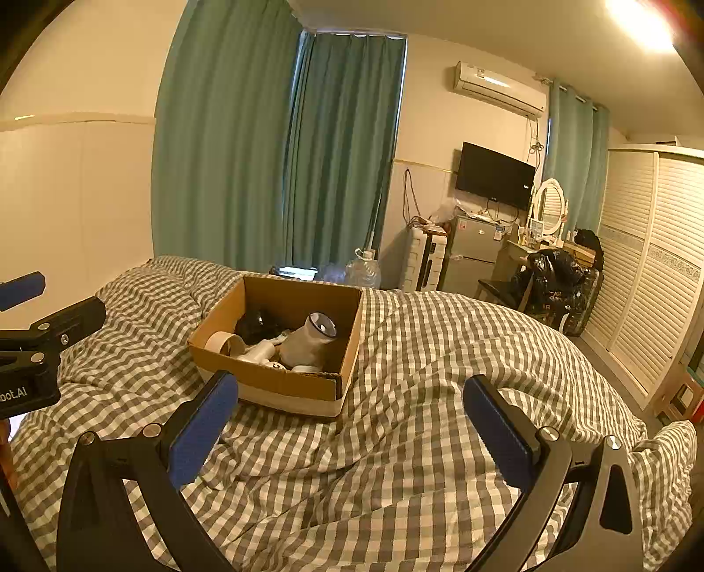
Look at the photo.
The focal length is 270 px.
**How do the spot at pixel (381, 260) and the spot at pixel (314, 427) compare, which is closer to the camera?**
The spot at pixel (314, 427).

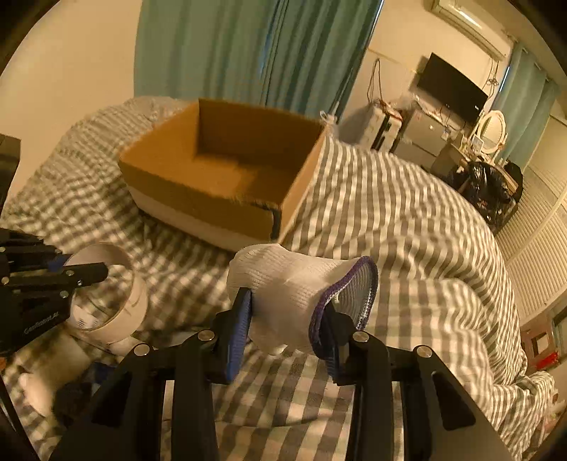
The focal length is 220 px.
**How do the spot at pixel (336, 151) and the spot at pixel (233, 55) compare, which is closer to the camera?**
The spot at pixel (336, 151).

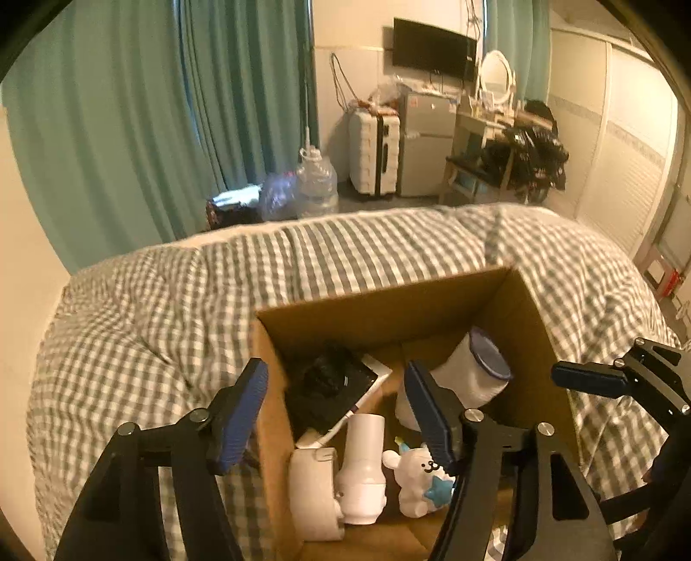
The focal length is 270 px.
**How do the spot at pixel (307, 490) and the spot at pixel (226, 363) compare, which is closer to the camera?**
The spot at pixel (307, 490).

